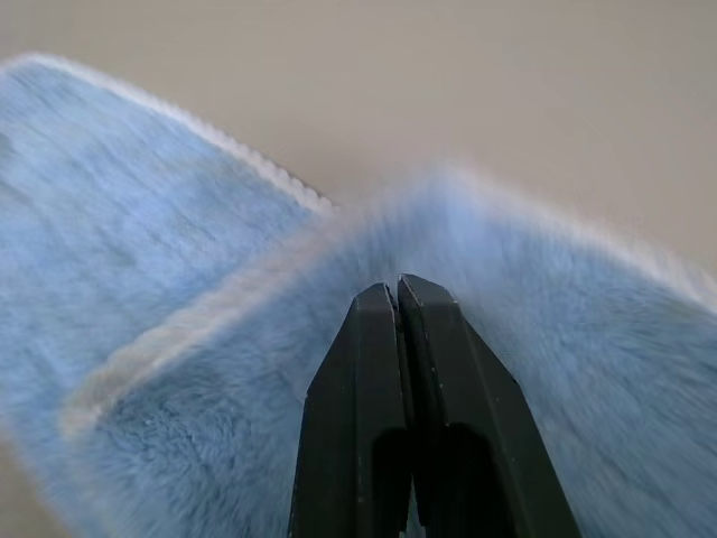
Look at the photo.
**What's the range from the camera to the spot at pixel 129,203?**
I'd estimate 5.1 in.

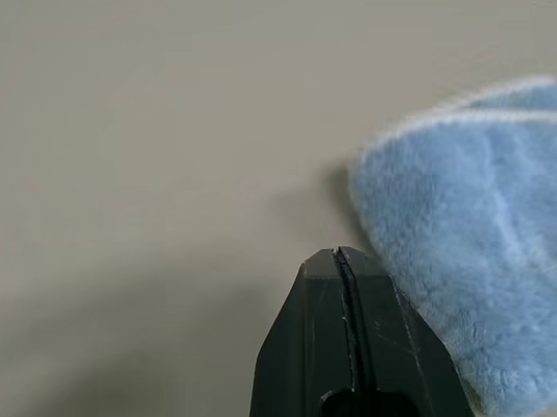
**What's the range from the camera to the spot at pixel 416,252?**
I'd estimate 4.9 in.

